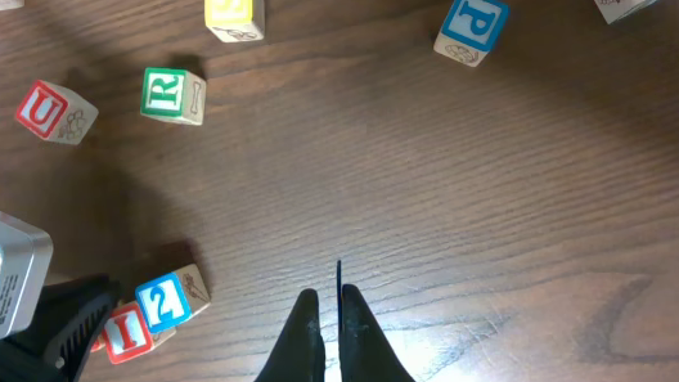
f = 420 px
Q1. Work out how far point [431, 337] is from point [437, 28].
(1) 12.3 centimeters (2) 19.6 centimeters (3) 7.8 centimeters (4) 4.9 centimeters
A1. (2) 19.6 centimeters

Q2. So how far away from us is point [26, 176] in this picture?
(1) 29.0 centimeters (2) 47.3 centimeters
A2. (1) 29.0 centimeters

Q3. depth of point [593, 122]
(1) 25.8 centimeters (2) 112.1 centimeters (3) 12.4 centimeters (4) 53.8 centimeters
A3. (1) 25.8 centimeters

Q4. Determine the distance from point [26, 176] to point [620, 23].
(1) 4.0 centimeters (2) 18.9 centimeters (3) 8.6 centimeters (4) 41.1 centimeters
A4. (4) 41.1 centimeters

Q5. Please give distance of point [593, 122] from point [16, 10].
(1) 155.9 centimeters (2) 20.8 centimeters (3) 40.7 centimeters (4) 79.6 centimeters
A5. (3) 40.7 centimeters

Q6. What is the distance between the camera and point [428, 223]?
(1) 26.7 centimeters (2) 10.2 centimeters (3) 16.5 centimeters (4) 6.3 centimeters
A6. (1) 26.7 centimeters

